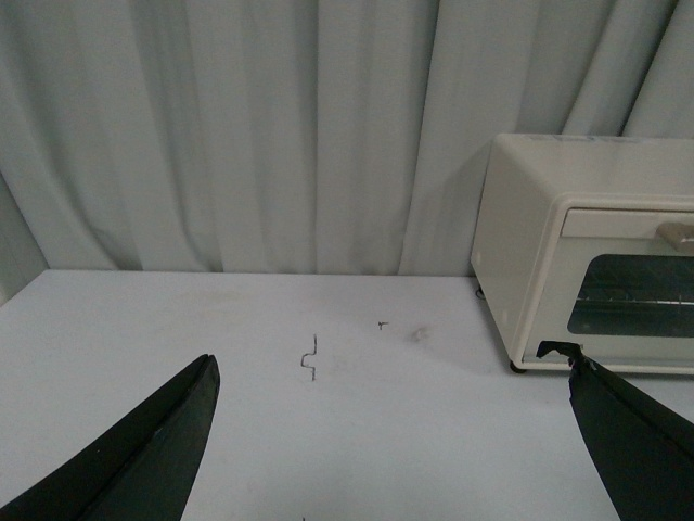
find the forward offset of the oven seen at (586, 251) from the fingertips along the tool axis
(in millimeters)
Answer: Approximately 237 mm
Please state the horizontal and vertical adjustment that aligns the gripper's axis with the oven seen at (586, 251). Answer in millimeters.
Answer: 190 mm to the right; 98 mm down
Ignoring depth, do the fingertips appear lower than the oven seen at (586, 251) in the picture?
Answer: Yes
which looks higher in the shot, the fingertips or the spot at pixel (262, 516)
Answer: The fingertips
